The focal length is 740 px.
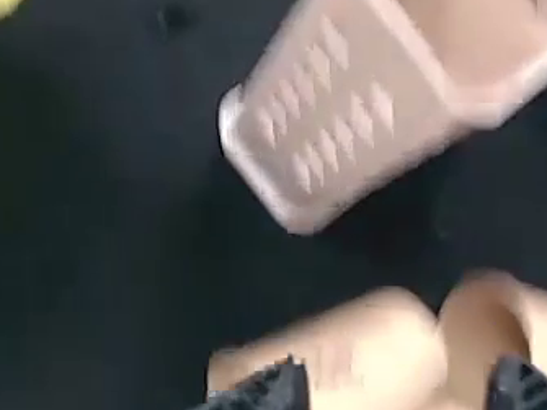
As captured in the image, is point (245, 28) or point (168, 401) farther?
point (245, 28)

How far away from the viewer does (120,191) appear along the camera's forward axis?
332 mm

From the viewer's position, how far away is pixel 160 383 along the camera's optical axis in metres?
0.32

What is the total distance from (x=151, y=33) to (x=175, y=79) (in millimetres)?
23

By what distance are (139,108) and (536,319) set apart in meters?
0.20

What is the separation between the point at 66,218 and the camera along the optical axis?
12.72 inches

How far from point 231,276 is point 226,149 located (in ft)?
0.20

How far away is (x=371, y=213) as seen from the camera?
0.37 m

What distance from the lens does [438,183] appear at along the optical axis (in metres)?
0.38

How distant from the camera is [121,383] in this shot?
315 millimetres

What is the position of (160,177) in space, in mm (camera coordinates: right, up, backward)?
(-50, 12, -338)

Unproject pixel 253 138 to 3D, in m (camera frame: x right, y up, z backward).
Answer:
(-0.009, 0.030, -0.339)

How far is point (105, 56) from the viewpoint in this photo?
0.34m

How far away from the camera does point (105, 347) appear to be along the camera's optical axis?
316 millimetres

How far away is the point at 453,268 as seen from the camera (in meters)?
0.37

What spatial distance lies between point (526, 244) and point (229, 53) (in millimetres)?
185

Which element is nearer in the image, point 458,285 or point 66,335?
point 66,335

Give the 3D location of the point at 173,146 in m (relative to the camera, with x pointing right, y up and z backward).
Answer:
(-0.044, 0.026, -0.344)

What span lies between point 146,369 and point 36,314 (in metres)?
0.05

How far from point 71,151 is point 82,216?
0.03 meters
